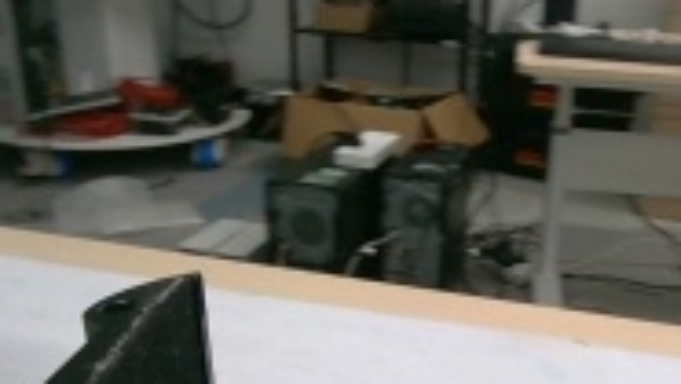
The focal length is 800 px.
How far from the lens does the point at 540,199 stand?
108.50 inches

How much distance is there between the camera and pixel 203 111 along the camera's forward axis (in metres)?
3.267

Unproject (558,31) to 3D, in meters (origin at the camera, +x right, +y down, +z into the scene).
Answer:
(0.472, -0.346, 1.718)

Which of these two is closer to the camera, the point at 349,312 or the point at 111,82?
the point at 349,312

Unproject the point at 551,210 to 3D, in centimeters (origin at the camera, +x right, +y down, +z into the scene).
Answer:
(51.0, 4.4, 188.8)

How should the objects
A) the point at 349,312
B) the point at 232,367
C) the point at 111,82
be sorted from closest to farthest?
1. the point at 232,367
2. the point at 349,312
3. the point at 111,82

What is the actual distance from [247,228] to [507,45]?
1.402 metres

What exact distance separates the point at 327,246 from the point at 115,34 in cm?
177.2

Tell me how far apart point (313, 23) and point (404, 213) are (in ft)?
5.811

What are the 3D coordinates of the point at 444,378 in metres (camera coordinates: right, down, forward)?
(0.054, 0.097, 0.402)

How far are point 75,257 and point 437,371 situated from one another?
28.1 cm

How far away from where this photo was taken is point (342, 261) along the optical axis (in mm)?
1757

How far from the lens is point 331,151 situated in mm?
1883

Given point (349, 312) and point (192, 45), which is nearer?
point (349, 312)

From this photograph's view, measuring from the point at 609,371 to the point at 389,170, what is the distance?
1.470 m

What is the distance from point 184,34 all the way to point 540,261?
2.266 metres

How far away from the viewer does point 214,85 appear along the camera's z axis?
3.482m

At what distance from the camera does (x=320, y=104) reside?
277.9 cm

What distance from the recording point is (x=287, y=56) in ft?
11.812

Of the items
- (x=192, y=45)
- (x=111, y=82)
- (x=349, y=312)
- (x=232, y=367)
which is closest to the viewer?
(x=232, y=367)

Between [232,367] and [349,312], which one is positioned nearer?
[232,367]

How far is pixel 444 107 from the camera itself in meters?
2.808

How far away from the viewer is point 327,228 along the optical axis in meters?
1.699
